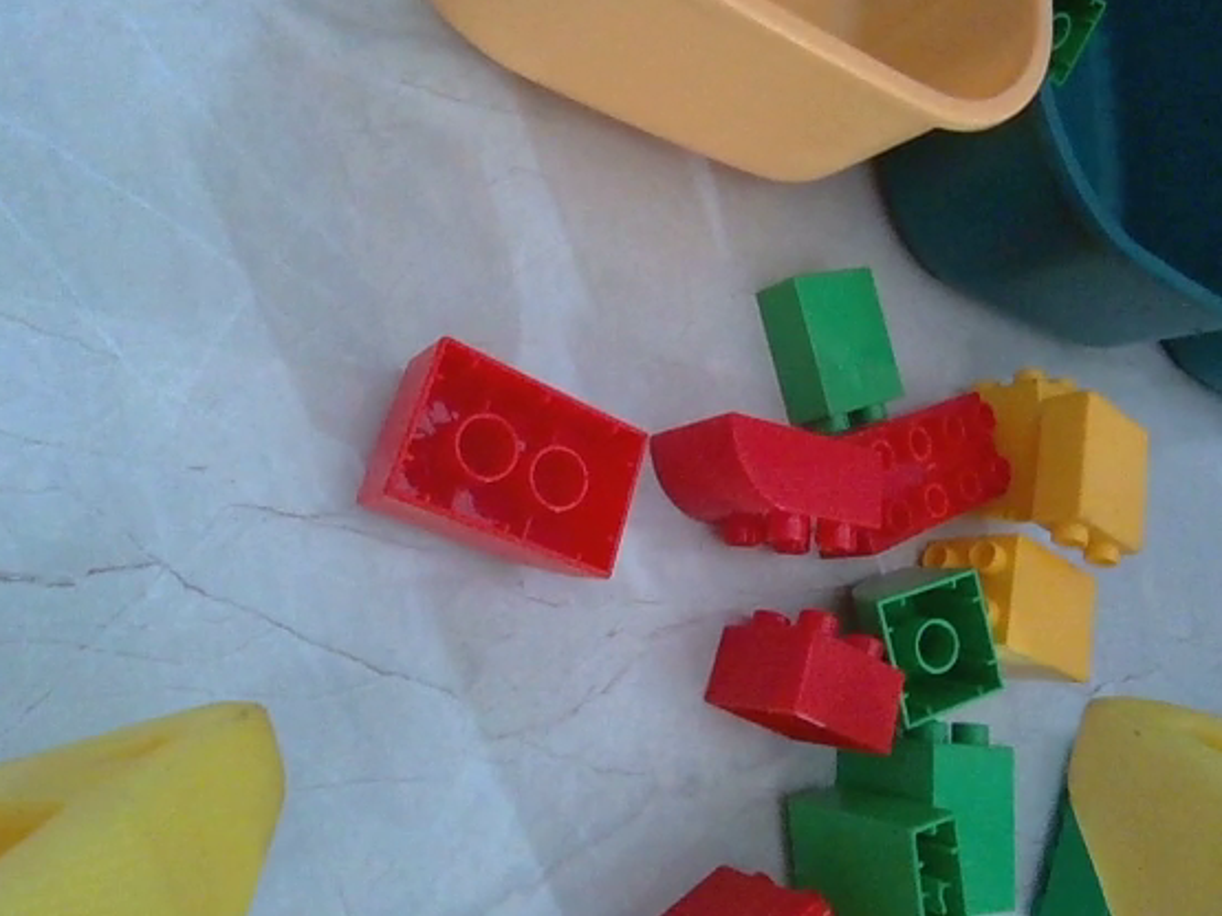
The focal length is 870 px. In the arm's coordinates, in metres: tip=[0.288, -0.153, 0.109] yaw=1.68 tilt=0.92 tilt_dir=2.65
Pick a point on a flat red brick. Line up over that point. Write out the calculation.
Flat red brick: pixel (505, 456)
Going straight down, the gripper lands at: (384, 709)
Offset right in the picture ≈ 0.012 m
Offset up in the picture ≈ 0.047 m
Picture right, in the arm's axes = (cos(yaw), sin(yaw)) = (cos(1.68), sin(1.68)) = (-0.109, 0.994)
Picture up, in the arm's axes = (-sin(yaw), cos(yaw)) = (-0.994, -0.109)
Move = offset right × picture right + offset up × picture up = 0.012 × (-0.109, 0.994) + 0.047 × (-0.994, -0.109) = (-0.048, 0.007) m
Target = tip + move = (0.288, -0.153) + (-0.048, 0.007) = (0.240, -0.146) m
Distance to move = √((-0.048)² + 0.007²) = 0.049 m
Lined up to begin with (within 0.02 m)? 0.049 ≥ 0.02, so no
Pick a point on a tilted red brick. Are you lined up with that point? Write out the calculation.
Tilted red brick: pixel (802, 679)
Going straight down, the gripper lands at: (384, 709)
Offset right in the picture ≈ 0.078 m
Offset up in the picture ≈ 0.005 m
Picture right, in the arm's axes = (cos(yaw), sin(yaw)) = (cos(1.68), sin(1.68)) = (-0.109, 0.994)
Picture up, in the arm's axes = (-sin(yaw), cos(yaw)) = (-0.994, -0.109)
Move = offset right × picture right + offset up × picture up = 0.078 × (-0.109, 0.994) + 0.005 × (-0.994, -0.109) = (-0.013, 0.077) m
Target = tip + move = (0.288, -0.153) + (-0.013, 0.077) = (0.275, -0.076) m
Distance to move = √((-0.013)² + 0.077²) = 0.078 m
Lined up (within 0.02 m)? 0.078 ≥ 0.02, so no
